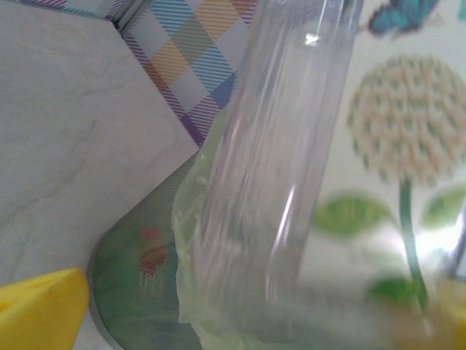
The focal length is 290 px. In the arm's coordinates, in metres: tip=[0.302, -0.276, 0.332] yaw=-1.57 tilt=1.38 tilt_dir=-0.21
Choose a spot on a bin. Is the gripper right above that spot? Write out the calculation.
Bin: at (138, 292)
Going straight down, the gripper lands: below the image
Offset right in the image ≈ 0.083 m
Offset up in the image ≈ 0.098 m
Image right, in the arm's axes = (cos(yaw), sin(yaw)) = (cos(-1.57), sin(-1.57)) = (0.001, -1.000)
Image up, in the arm's axes = (-sin(yaw), cos(yaw)) = (1.000, 0.001)
Move = offset right * image right + offset up * image up = 0.083 * (0.001, -1.000) + 0.098 * (1.000, 0.001) = (0.098, -0.083) m
Goal = tip + move = (0.302, -0.276) + (0.098, -0.083) = (0.400, -0.359) m
Length of the move = sqrt(0.098^2 + (-0.083)^2) = 0.128 m
Lined up (within 0.02 m)? 0.128 >= 0.02, so no
